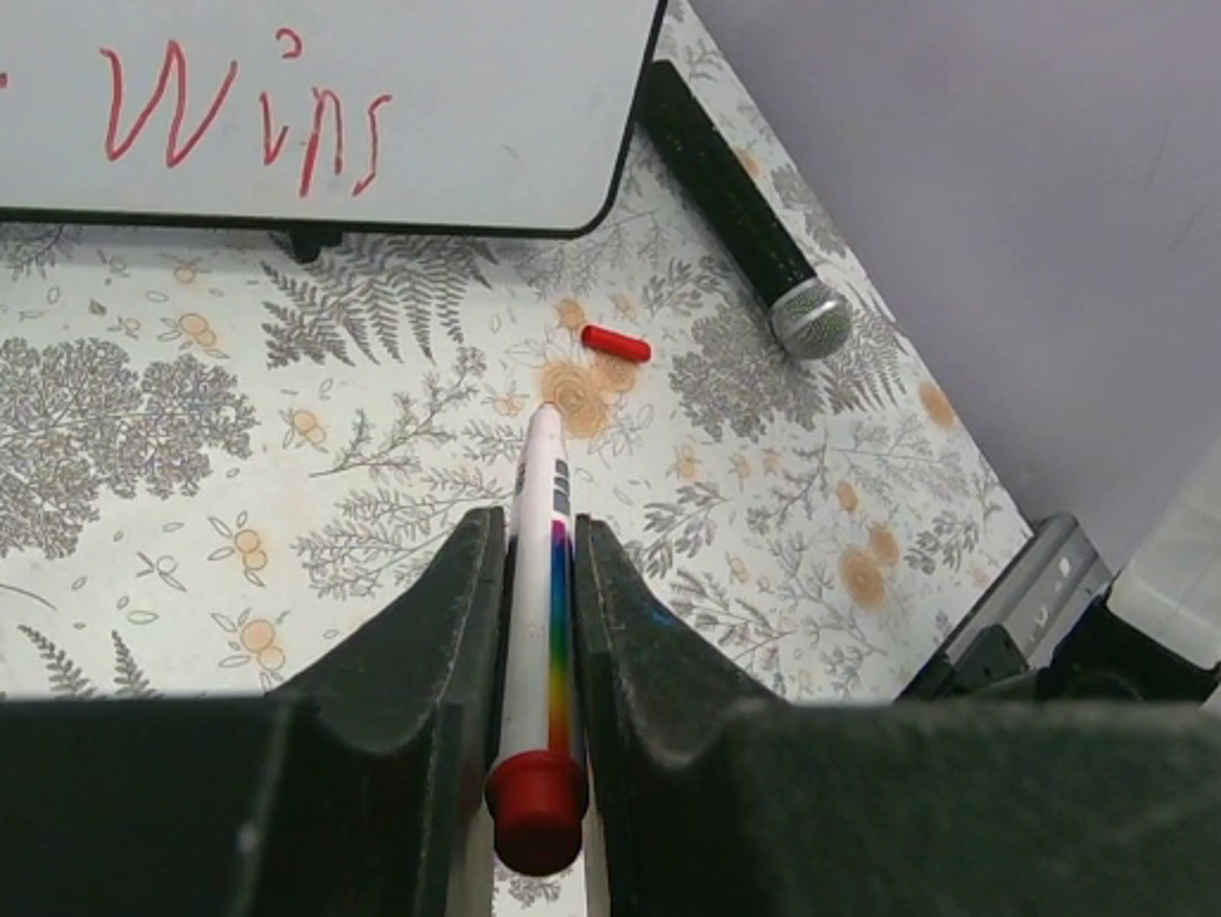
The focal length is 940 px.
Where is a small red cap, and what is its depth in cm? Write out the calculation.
Position in the image: (538, 789)
Edge pixels: (530, 754), (550, 871)
Apparent span = √((550 − 530)² + (871 − 754)²) = 119 px
Physical span ≈ 1.1 cm
Depth = focal length × physical span / apparent span = 940 × 1.1 / 119 = 8.7 cm
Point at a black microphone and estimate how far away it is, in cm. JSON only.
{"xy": [808, 314], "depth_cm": 59.5}
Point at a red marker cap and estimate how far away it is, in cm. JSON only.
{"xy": [597, 338], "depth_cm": 51.6}
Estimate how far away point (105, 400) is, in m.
0.349
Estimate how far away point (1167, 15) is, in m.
0.621
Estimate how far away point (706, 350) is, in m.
0.579
